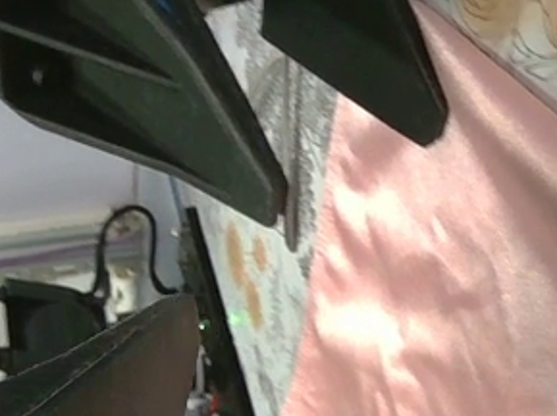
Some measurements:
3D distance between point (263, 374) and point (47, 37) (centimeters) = 28.2
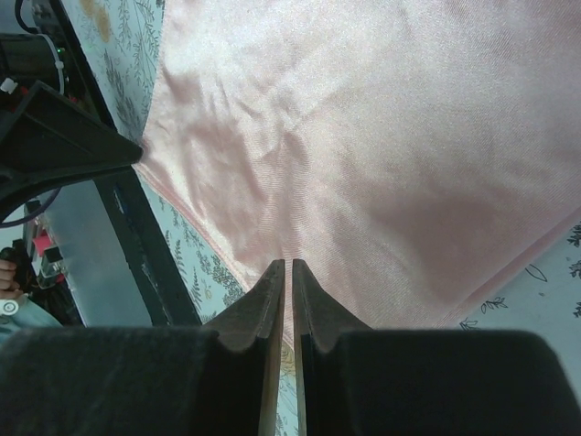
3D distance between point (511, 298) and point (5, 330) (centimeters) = 106.1
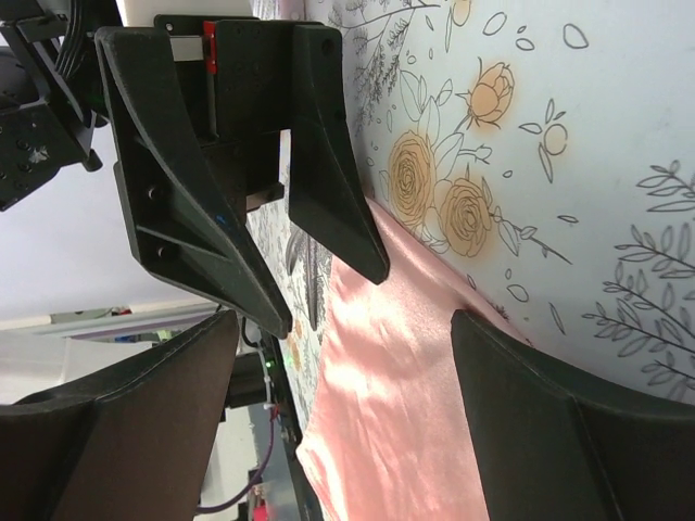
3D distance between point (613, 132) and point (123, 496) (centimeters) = 12.2
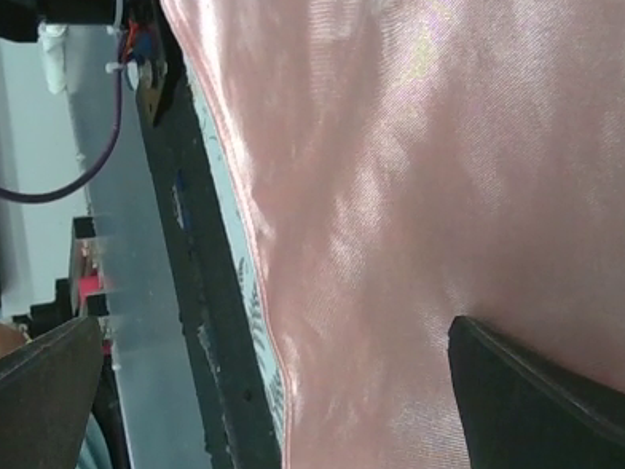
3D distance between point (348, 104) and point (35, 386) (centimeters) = 11.7
